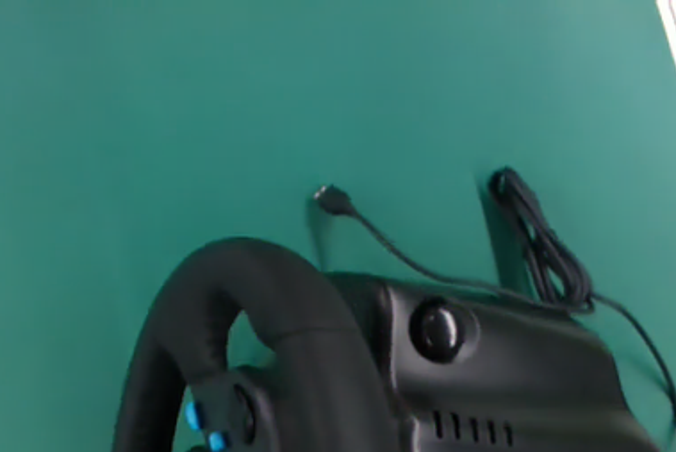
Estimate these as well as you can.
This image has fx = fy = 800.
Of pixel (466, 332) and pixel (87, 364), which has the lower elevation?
pixel (87, 364)
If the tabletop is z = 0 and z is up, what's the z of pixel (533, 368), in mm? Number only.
105
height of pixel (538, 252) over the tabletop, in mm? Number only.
27
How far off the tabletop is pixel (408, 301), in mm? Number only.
128
